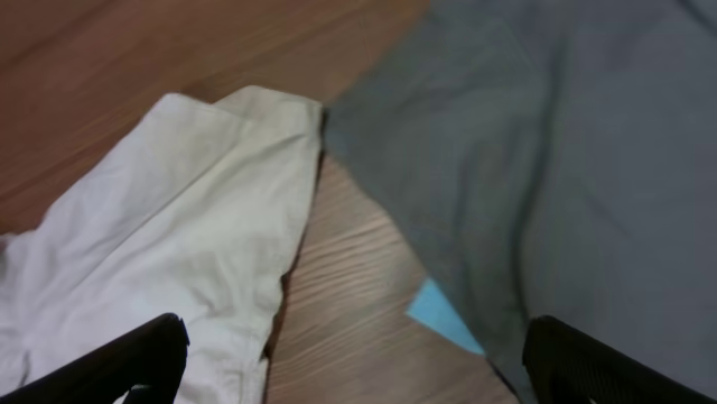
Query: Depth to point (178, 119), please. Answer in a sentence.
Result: The range from the camera to point (178, 119) is 0.402 m.
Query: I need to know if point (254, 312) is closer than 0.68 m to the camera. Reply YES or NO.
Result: YES
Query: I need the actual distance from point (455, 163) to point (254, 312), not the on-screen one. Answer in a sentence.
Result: Point (455, 163) and point (254, 312) sit about 0.241 m from each other.
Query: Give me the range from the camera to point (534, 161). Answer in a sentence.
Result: The z-distance from the camera to point (534, 161) is 0.293 m.
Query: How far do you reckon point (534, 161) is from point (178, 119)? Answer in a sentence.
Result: The Euclidean distance from point (534, 161) to point (178, 119) measures 0.363 m.
